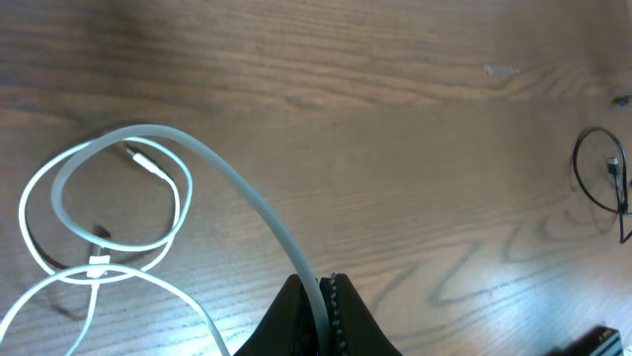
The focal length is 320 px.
How far do you reckon point x=10, y=249 is from point x=20, y=286? Report lengths in mm.
Answer: My estimate is 24 mm.
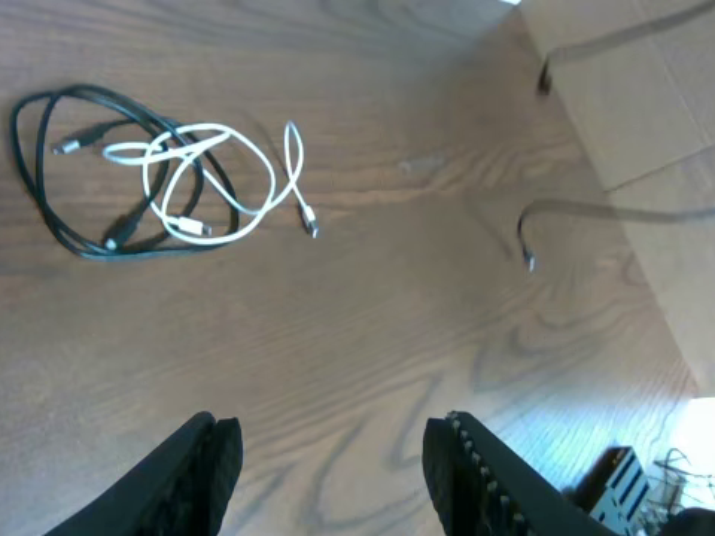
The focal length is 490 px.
How far do you reckon point x=125, y=29 is from point x=209, y=273? Report lengths in mm.
Answer: My estimate is 217 mm.
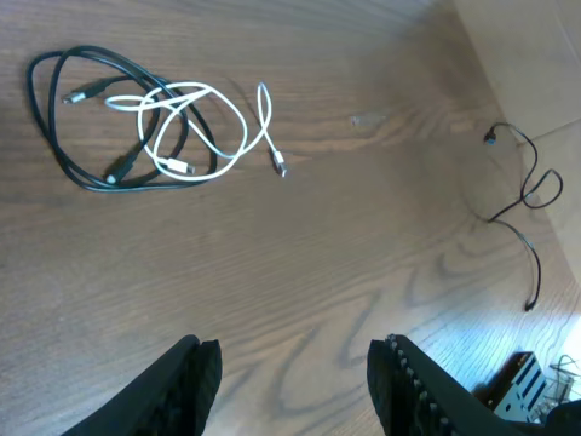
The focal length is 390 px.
How far do you reckon point x=157, y=300 is from point x=178, y=391? Report lengths in mm.
Answer: My estimate is 278 mm.
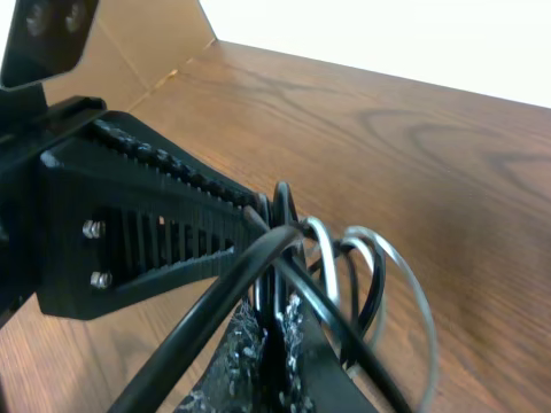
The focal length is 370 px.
How far do you reckon point x=472, y=349 is from point x=122, y=373? Report lengths in mm.
Answer: My estimate is 386 mm.
